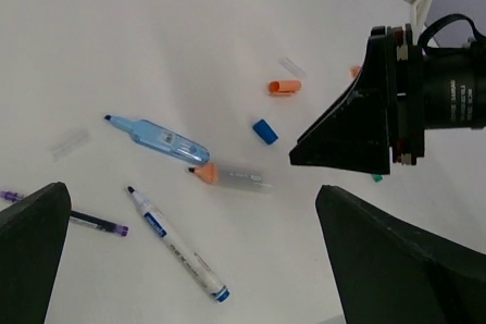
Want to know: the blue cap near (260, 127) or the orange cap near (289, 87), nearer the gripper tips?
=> The blue cap
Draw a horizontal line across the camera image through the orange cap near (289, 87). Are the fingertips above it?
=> No
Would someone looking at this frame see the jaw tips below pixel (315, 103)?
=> Yes
